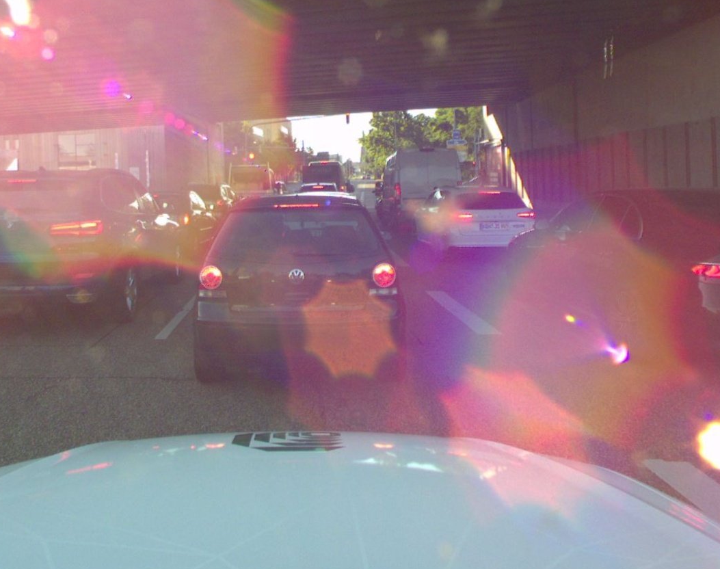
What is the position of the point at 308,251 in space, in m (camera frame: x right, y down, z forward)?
(-0.39, -0.24, 4.73)

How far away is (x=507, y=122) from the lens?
31730 mm

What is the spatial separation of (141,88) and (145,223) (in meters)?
15.9

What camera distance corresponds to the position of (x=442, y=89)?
28.3 meters

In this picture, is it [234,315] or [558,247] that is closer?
[234,315]

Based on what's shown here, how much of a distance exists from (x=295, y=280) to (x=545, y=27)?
13824 mm

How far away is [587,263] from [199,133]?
27.7 meters

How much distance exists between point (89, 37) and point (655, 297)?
1361 cm

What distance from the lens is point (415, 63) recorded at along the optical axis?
67.8ft

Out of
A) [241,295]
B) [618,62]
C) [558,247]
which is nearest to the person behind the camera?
[241,295]

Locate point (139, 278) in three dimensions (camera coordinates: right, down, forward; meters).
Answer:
(-2.63, -0.06, 7.65)

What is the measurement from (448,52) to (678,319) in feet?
48.6

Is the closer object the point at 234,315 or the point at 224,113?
the point at 234,315

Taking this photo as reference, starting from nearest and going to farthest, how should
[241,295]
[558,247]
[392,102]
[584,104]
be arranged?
[241,295] < [558,247] < [584,104] < [392,102]

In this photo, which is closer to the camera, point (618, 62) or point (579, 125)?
point (618, 62)

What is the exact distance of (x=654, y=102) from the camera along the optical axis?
662 inches

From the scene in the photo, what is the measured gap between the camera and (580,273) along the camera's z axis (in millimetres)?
6921

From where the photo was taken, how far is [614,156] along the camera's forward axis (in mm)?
19478

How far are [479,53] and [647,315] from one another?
15.3 meters

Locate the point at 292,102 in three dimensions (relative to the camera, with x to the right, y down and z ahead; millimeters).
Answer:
(-3138, -8092, 29040)

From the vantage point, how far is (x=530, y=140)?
91.7 ft

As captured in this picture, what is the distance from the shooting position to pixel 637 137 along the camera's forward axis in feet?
58.7

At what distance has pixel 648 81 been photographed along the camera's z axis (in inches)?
670
